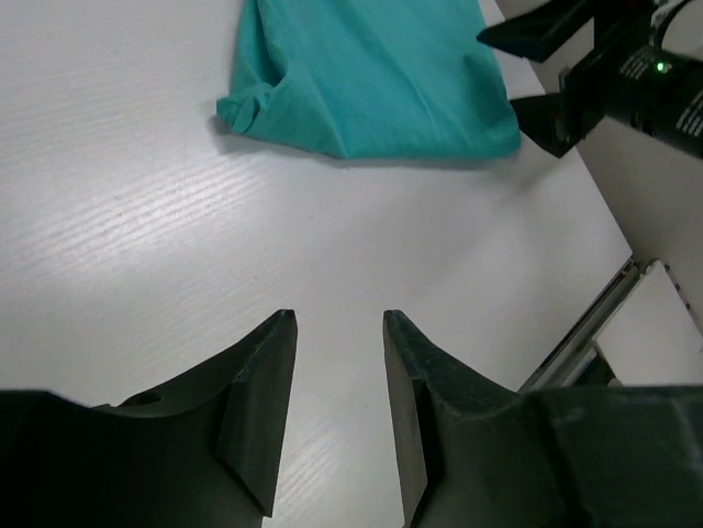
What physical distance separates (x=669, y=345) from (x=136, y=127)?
1.942ft

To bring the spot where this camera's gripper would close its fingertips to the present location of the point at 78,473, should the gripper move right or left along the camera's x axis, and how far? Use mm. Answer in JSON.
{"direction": "left", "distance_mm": 20}

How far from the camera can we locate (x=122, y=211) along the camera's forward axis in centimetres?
25.6

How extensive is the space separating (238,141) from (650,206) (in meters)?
0.489

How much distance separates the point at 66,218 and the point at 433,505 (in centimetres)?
25.5

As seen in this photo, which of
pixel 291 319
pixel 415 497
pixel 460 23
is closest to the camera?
pixel 415 497

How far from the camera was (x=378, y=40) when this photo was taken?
0.348 metres

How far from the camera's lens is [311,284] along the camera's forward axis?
30.6cm

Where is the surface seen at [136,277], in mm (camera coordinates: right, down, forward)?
(-128, 4, 252)

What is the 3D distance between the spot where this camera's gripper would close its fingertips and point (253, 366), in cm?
6.0

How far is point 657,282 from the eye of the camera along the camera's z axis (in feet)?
1.713

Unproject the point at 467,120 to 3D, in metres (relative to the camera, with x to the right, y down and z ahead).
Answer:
(0.101, -0.134, 0.383)

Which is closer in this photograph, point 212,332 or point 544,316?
point 212,332

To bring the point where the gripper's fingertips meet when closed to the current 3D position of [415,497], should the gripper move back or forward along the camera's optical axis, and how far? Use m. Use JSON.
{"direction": "back", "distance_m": 0.075}

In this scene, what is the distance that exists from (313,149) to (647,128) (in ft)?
0.822

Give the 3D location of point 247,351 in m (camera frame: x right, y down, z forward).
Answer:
(-0.025, 0.019, 0.102)

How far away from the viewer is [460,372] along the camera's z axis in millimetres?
89

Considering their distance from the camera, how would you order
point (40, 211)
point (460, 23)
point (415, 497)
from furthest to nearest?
point (460, 23), point (40, 211), point (415, 497)

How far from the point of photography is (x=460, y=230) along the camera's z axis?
1.278ft

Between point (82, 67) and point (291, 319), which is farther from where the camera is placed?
point (82, 67)

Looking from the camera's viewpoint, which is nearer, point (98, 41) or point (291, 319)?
point (291, 319)

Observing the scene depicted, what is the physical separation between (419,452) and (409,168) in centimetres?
33.0

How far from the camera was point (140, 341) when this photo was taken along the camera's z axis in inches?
9.65

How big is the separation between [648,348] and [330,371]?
397 millimetres

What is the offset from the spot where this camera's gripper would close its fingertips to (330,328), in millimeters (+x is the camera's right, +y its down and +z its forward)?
(-11, 25, 155)

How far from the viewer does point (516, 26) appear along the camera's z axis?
0.348 meters

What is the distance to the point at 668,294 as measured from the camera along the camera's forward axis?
0.529 metres
